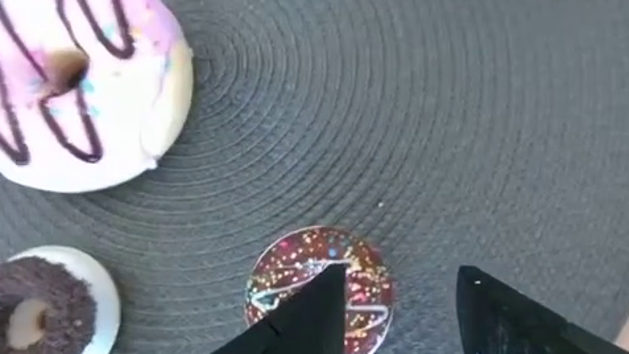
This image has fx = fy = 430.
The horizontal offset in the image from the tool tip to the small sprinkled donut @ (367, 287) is 1.0 cm left.
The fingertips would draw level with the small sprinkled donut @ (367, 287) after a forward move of 2.4 cm.
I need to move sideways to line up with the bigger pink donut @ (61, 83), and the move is 11.7 cm left.
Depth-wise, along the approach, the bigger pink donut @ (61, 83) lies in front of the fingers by 5.9 cm.
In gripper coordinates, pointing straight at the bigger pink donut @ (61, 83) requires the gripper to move up.
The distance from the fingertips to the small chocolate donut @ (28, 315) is 12.1 cm.
